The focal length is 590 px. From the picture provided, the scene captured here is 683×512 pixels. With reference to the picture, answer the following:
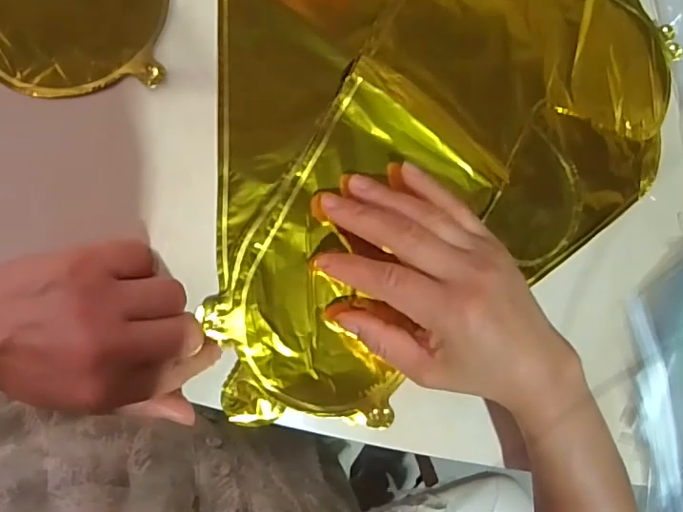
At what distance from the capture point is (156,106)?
295mm

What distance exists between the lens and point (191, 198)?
30.6 centimetres

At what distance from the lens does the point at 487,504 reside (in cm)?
84.0

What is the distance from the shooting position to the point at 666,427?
1.462ft

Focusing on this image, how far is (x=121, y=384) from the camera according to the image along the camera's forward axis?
24.3cm

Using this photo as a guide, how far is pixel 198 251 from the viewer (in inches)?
12.17

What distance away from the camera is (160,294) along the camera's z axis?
0.246 metres
